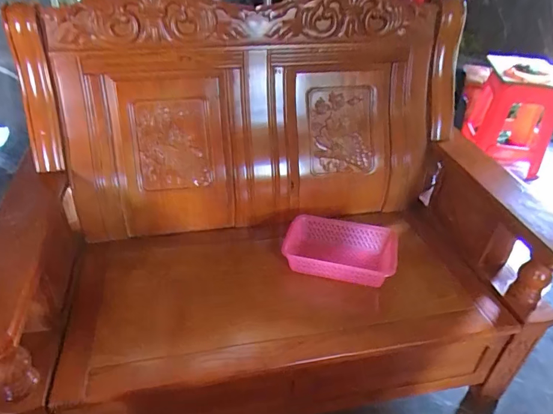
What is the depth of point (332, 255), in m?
1.125
